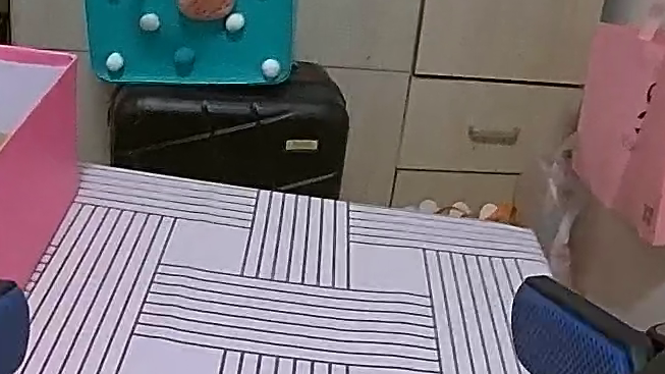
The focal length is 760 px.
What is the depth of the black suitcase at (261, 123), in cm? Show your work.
Real size: about 35.5 cm
Endpoints: (109, 104), (348, 134)
Size in pixels = sqrt((348 - 109)^2 + (134 - 104)^2) = 241 px
Distance from the camera = focal length * real size / size in pixels = 760 * 35.5 / 241 = 112.0 cm
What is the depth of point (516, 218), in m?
1.384
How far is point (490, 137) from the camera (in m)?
1.379
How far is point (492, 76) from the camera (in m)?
1.330
